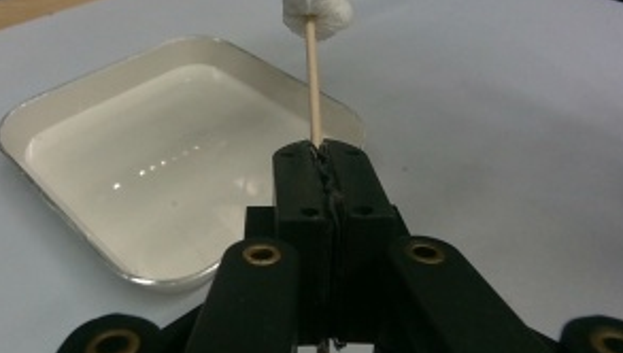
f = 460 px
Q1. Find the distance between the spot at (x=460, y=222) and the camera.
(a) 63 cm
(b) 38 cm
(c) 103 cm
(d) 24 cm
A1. d

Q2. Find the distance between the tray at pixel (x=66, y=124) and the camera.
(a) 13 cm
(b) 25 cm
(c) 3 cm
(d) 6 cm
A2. b

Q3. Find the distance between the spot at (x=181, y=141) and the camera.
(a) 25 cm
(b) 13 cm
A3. a

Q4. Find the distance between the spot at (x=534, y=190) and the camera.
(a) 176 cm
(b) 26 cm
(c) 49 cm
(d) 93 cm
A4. b

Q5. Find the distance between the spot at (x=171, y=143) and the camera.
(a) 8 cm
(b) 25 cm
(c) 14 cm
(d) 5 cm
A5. b

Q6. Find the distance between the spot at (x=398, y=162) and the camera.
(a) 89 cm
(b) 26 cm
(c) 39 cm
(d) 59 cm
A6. b

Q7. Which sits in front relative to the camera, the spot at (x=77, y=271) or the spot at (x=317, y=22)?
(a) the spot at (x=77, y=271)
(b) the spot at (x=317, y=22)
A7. b

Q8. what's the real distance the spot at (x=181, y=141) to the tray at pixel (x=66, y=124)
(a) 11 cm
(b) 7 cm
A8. b

